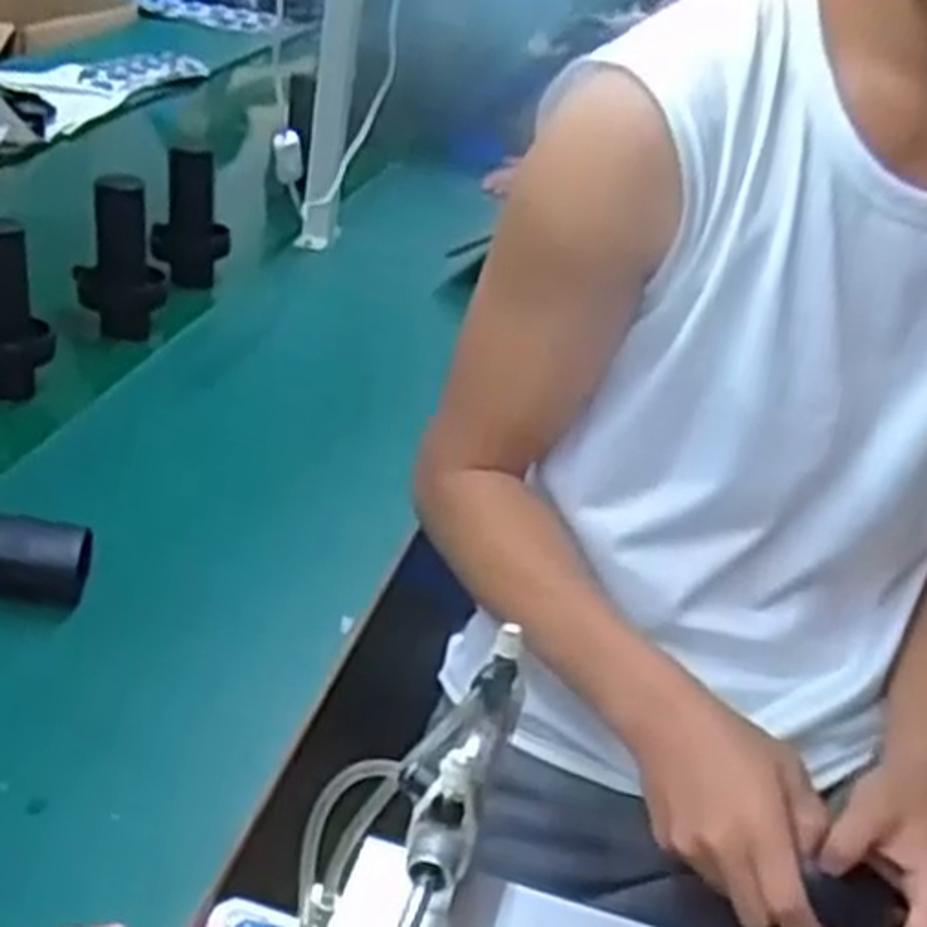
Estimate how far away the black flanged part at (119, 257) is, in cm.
137.4
